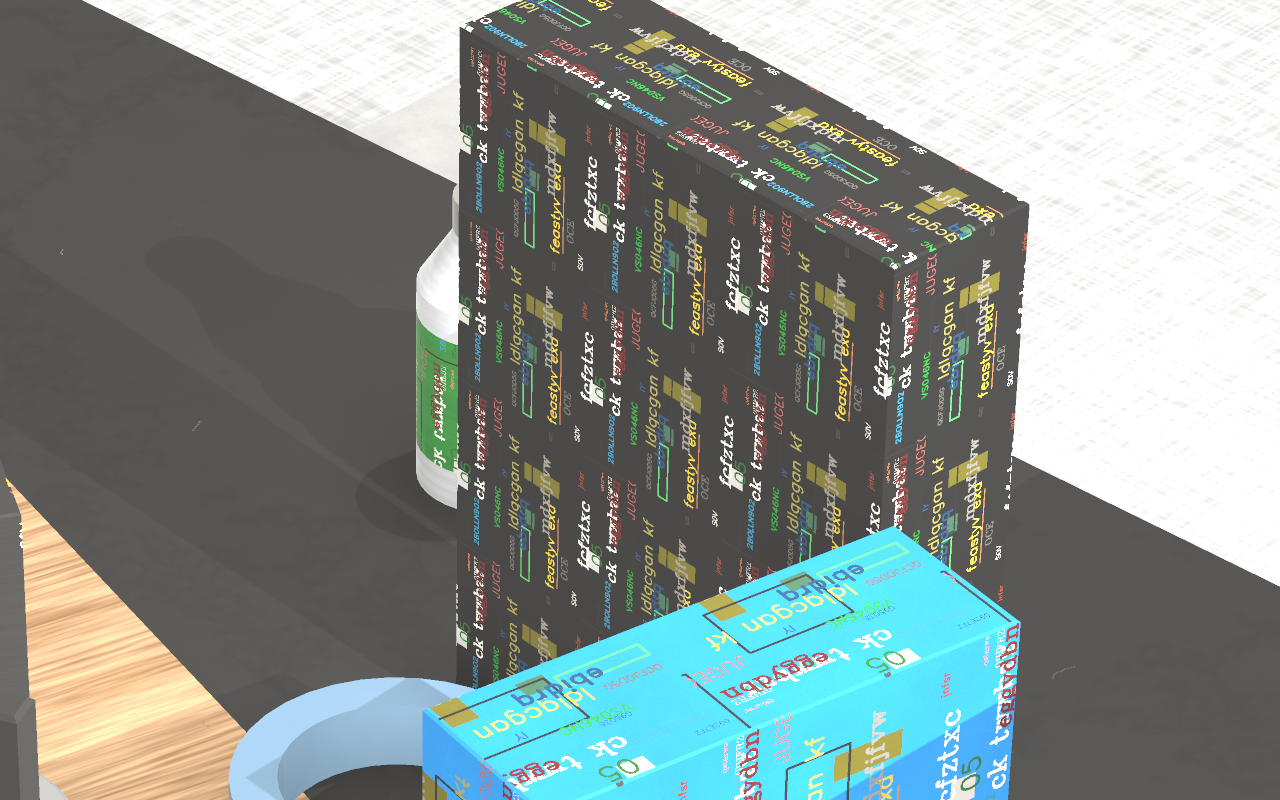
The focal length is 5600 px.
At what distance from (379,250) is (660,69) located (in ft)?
1.391

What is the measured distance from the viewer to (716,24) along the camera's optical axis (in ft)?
12.164

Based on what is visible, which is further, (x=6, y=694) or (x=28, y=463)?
(x=28, y=463)

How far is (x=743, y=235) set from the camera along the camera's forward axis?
166.0 centimetres

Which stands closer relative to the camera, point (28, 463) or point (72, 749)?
point (72, 749)

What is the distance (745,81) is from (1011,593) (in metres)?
0.299

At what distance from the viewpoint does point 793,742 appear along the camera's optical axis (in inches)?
60.92

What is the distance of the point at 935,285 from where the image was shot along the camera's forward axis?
163.0 cm

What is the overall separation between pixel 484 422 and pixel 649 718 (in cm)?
27.5

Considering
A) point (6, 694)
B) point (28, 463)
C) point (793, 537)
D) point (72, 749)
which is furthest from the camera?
point (28, 463)

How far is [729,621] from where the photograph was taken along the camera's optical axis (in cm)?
157.8

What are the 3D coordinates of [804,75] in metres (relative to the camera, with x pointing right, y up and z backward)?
(0.107, 0.212, -3.652)

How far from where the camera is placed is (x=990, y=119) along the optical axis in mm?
3609

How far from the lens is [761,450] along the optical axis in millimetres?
1691

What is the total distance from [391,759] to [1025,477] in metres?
0.283

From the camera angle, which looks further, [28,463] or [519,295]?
[28,463]

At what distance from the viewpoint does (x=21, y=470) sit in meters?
1.984

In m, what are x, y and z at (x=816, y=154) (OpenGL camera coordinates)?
(0.053, 0.073, -1.666)

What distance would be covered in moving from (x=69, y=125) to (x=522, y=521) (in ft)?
1.494

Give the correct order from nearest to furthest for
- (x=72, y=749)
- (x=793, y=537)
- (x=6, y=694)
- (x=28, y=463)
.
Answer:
(x=6, y=694) < (x=793, y=537) < (x=72, y=749) < (x=28, y=463)

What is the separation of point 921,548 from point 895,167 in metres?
0.122

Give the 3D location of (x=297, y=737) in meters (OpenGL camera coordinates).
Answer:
(-0.111, -0.109, -1.812)

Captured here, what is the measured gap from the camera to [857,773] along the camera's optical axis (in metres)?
1.570
